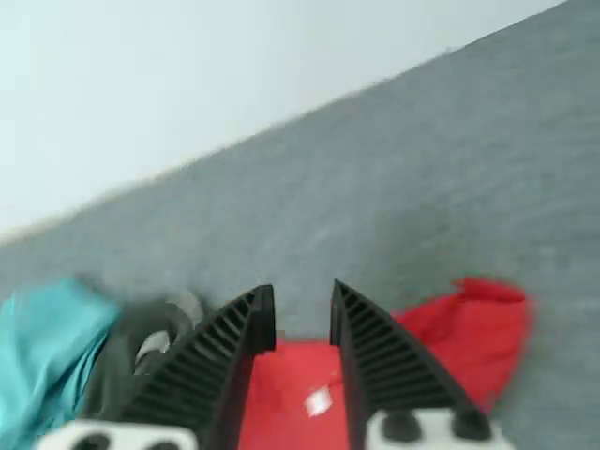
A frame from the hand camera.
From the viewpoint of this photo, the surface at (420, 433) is 0.07 m away.
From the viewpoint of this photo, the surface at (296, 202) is 0.40 m away.
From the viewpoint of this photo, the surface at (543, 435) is 0.29 m away.
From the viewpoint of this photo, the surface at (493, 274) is 0.33 m away.
